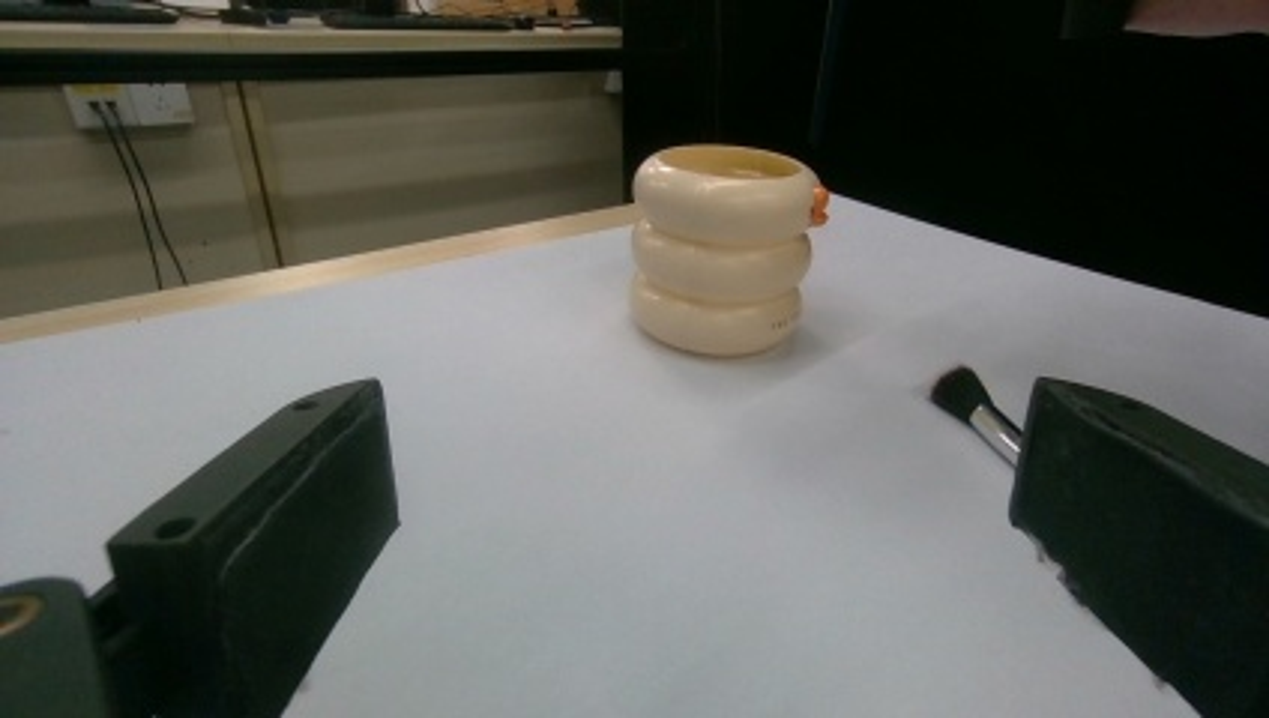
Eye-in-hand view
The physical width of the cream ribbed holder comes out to 95mm.
